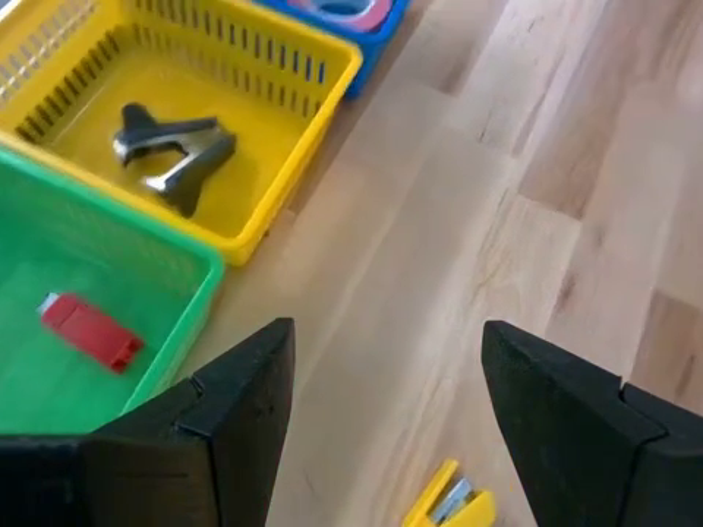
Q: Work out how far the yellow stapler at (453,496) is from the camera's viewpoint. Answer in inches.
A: 7.6 inches
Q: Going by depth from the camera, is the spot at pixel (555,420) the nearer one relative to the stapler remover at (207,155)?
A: yes
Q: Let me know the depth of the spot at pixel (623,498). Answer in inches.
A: 2.4 inches
